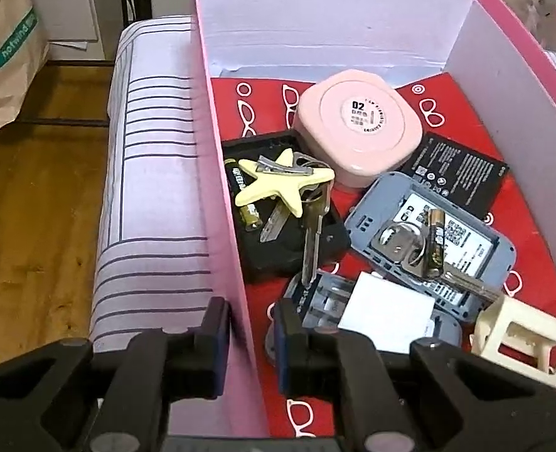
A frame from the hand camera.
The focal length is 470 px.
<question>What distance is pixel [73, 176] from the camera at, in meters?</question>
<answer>1.069 m</answer>
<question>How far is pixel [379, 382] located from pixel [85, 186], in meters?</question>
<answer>1.096 m</answer>
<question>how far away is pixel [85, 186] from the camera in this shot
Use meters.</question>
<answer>1.056 m</answer>
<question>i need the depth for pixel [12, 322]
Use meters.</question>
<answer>0.872 m</answer>
